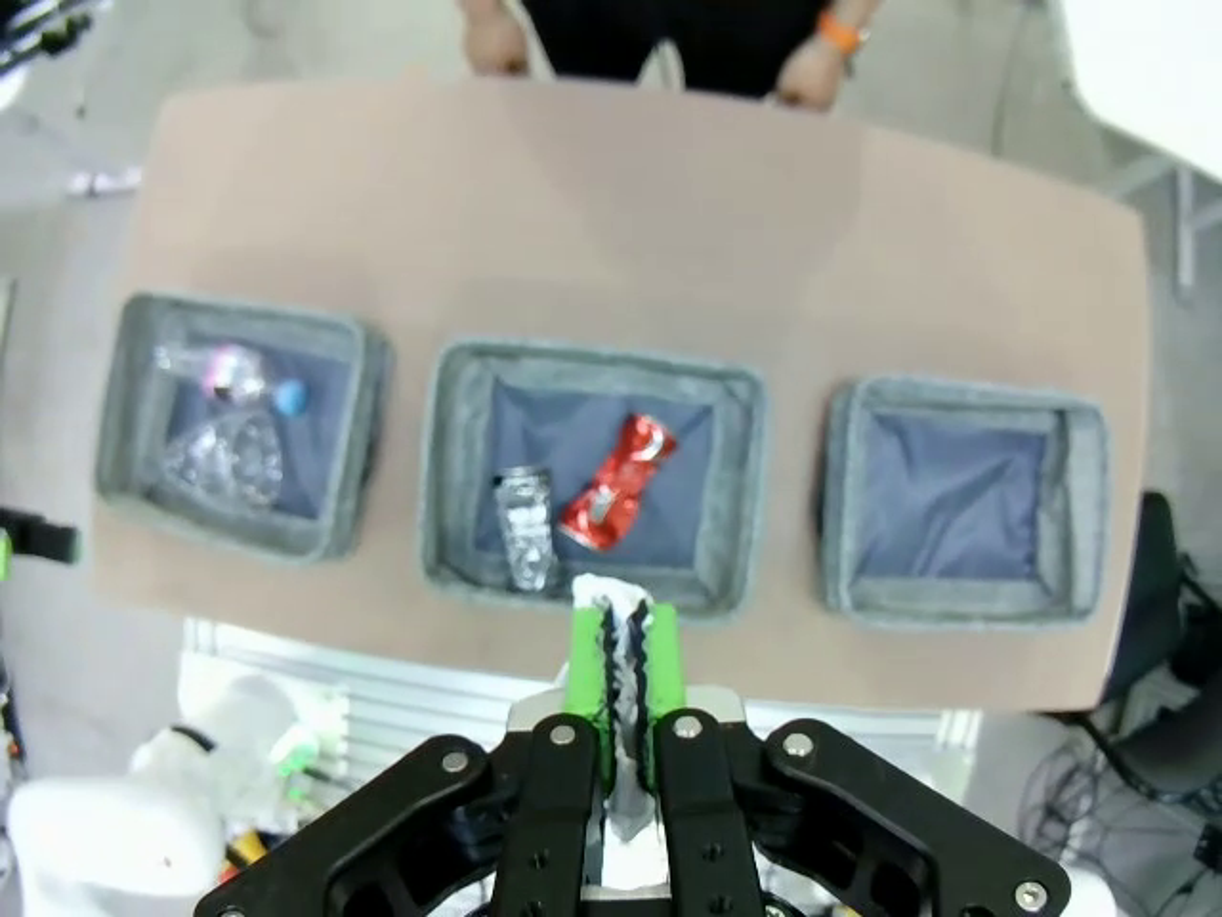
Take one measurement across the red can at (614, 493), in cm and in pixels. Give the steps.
Physical size ~ 12.3 cm
Edges: (581, 543), (661, 424)
Size in the image = sqrt((661 - 581)**2 + (543 - 424)**2) = 143 px
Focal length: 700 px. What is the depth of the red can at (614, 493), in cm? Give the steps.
Depth = focal length * physical size / size in the image = 700 * 12.3 / 143 = 60.2 cm
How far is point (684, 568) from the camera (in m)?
0.648
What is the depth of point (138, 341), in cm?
60.1
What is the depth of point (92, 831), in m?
0.402
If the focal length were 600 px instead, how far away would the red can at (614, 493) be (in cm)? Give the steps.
Depth = focal length * physical size / size in the image = 600 * 12.3 / 143 = 51.6 cm
